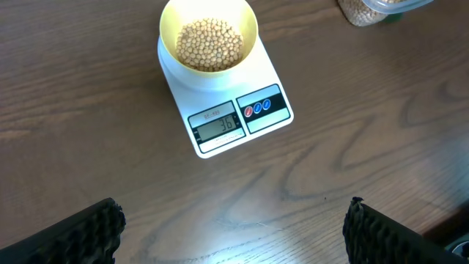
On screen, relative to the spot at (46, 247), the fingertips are higher.
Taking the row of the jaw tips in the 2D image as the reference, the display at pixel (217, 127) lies above it.
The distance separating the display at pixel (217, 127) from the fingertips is 24 centimetres.
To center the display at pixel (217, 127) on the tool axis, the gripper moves 3 centimetres left and 7 centimetres down.
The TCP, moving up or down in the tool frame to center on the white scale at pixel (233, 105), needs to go 4 centimetres down.
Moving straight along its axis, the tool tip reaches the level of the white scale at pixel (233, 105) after 25 centimetres.
